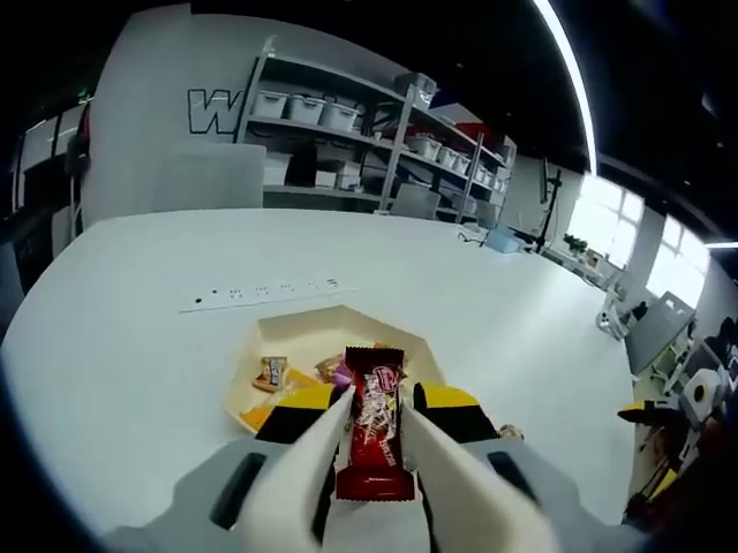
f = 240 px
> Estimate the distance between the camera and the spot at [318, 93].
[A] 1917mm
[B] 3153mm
[A]
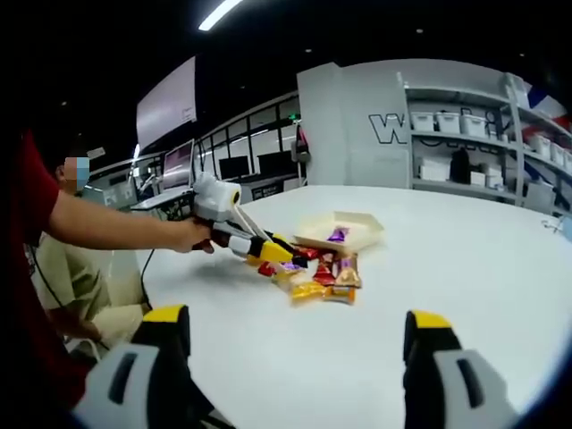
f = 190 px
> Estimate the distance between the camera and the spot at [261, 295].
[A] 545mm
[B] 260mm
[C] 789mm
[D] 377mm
[B]
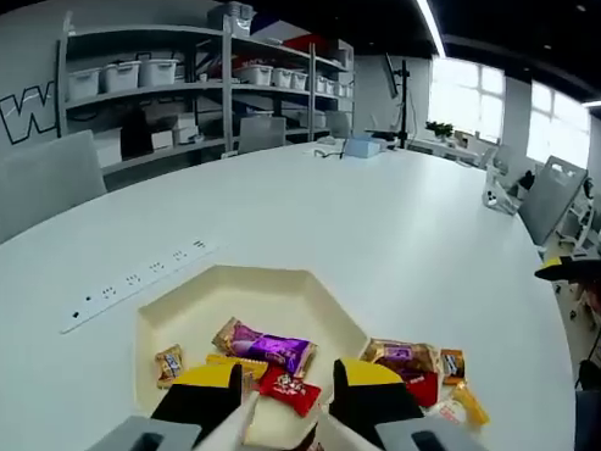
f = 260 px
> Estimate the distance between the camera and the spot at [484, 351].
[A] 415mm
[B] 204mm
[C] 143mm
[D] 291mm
[B]
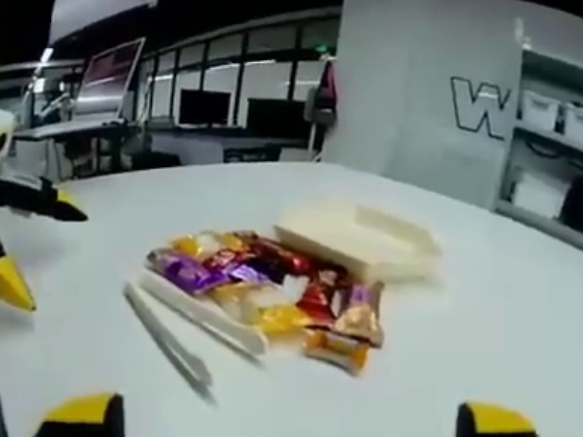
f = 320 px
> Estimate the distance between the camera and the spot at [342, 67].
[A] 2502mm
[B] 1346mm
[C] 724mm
[A]
